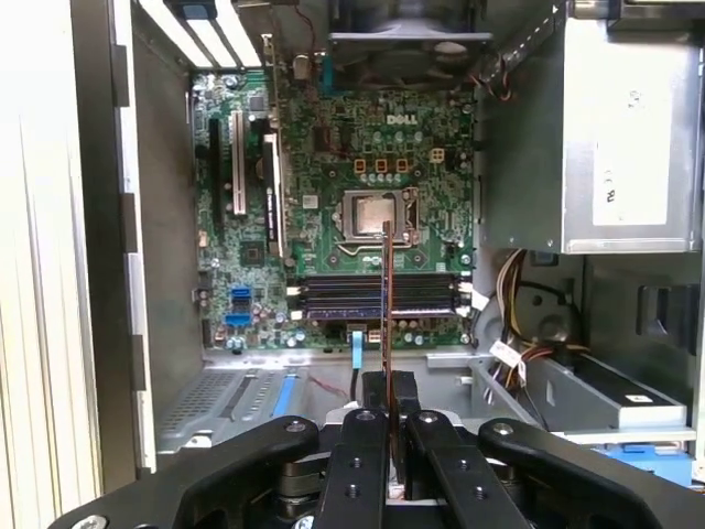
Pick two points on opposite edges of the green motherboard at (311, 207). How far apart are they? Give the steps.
Physical size ≈ 24.3 cm
Opposite edges: (197, 207), (472, 207)
Apparent size = 472 - 197 = 275 px
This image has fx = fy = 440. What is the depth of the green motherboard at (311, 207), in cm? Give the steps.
Depth = focal length * physical size / apparent size = 440 * 24.3 / 275 = 38.9 cm
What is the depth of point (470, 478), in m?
0.09
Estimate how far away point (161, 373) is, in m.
0.31
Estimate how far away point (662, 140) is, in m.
0.24
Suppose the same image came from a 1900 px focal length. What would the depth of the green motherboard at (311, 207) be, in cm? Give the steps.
Depth = focal length * physical size / apparent size = 1900 * 24.3 / 275 = 167.9 cm
